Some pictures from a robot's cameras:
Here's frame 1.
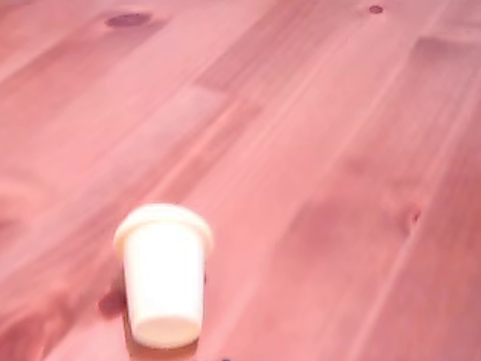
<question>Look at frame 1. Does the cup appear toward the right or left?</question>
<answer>left</answer>
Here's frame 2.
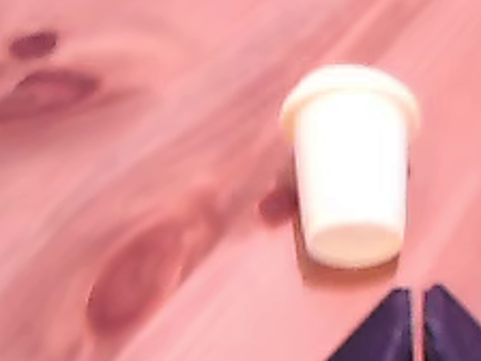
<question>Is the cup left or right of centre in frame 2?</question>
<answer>right</answer>
